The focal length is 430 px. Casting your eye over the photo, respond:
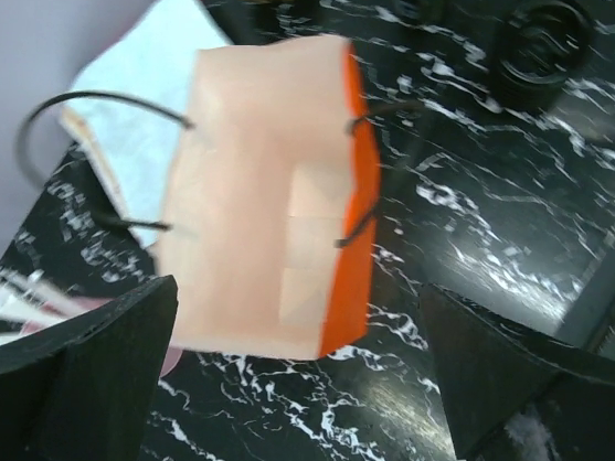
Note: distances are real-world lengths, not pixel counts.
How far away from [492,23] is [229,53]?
1.256 feet

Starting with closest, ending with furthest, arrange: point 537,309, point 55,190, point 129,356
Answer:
point 129,356 → point 537,309 → point 55,190

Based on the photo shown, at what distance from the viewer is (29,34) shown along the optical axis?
53.6cm

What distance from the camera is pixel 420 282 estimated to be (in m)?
0.501

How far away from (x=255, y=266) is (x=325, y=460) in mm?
245

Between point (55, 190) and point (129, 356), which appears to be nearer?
point (129, 356)

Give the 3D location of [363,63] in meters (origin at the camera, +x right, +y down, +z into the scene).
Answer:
(0.074, -0.220, 0.566)

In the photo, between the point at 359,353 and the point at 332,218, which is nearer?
the point at 359,353

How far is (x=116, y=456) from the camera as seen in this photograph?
10.4 centimetres

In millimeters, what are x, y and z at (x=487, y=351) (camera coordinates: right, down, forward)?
(41, 27, 97)

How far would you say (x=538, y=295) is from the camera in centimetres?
46.9

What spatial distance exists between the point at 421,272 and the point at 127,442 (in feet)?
1.417

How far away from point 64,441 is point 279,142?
1.382ft

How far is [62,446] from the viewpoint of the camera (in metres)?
0.080

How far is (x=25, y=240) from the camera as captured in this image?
659 mm

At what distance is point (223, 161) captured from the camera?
373 millimetres

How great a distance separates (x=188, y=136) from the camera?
0.315 metres

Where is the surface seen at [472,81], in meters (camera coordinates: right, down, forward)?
(0.201, -0.182, 0.526)

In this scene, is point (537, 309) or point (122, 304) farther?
point (537, 309)

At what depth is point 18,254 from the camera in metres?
0.658

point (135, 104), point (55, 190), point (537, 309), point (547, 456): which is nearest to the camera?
point (547, 456)

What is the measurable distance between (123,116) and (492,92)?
47.5 centimetres

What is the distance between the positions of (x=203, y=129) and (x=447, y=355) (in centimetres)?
26.5
